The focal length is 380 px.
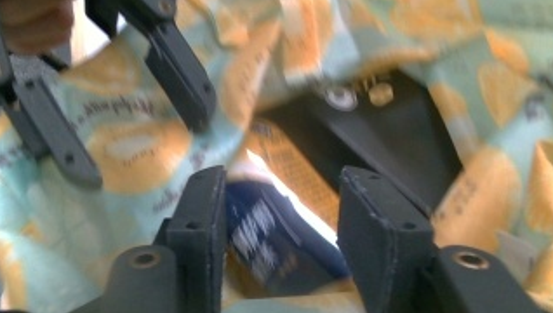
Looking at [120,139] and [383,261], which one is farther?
[120,139]

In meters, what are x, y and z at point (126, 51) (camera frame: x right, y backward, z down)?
(-0.068, -0.168, -0.048)

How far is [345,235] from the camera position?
0.315 feet

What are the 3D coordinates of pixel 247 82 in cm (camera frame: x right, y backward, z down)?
(-1.3, -16.7, -3.2)

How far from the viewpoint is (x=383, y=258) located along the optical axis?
75 mm

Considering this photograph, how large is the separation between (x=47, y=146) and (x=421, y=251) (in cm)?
11.4

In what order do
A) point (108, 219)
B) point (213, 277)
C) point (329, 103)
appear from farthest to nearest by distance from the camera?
point (329, 103) → point (108, 219) → point (213, 277)

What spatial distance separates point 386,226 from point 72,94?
0.140 meters

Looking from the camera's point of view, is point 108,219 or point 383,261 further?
point 108,219

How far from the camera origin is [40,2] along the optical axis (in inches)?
6.05

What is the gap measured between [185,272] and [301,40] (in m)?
0.139

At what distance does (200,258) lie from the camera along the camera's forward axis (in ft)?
0.228

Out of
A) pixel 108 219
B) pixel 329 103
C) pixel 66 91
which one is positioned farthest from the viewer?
pixel 329 103

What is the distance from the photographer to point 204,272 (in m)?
0.070

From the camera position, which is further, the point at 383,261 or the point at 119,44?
the point at 119,44

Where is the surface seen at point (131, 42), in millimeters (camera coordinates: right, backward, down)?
(-66, -169, -52)

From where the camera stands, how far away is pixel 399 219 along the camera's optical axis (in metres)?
0.076

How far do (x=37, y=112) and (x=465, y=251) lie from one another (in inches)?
4.87

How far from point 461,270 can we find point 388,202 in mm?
21

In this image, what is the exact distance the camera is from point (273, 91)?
177 millimetres

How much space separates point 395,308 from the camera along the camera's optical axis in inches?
3.00

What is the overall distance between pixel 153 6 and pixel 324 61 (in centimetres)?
8.0

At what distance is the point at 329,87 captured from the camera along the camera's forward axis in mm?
182
